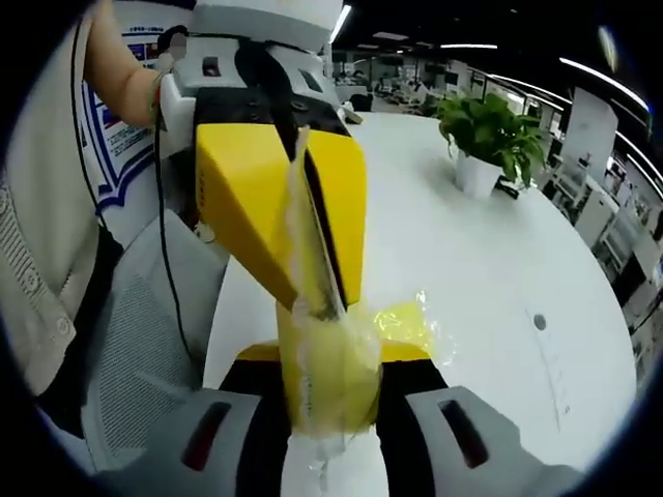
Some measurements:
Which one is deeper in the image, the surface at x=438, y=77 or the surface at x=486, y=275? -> surface at x=438, y=77
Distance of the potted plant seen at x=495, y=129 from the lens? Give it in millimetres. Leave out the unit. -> 383
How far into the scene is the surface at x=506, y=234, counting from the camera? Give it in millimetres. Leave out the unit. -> 450
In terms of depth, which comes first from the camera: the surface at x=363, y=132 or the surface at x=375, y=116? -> surface at x=363, y=132
